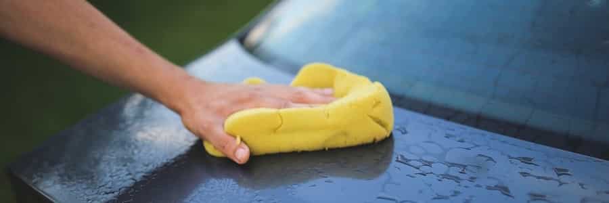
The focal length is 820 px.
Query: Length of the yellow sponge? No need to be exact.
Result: approximately 0.21m
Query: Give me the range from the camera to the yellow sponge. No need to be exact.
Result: approximately 0.90m
